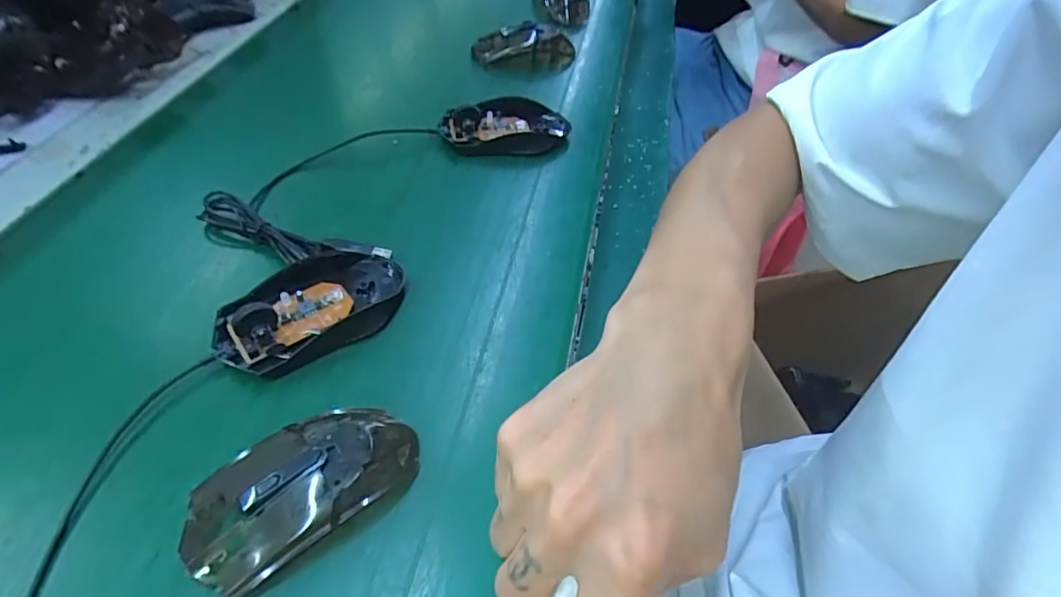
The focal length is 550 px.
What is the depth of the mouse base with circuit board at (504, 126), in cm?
49.3
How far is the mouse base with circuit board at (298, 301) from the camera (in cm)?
33.6
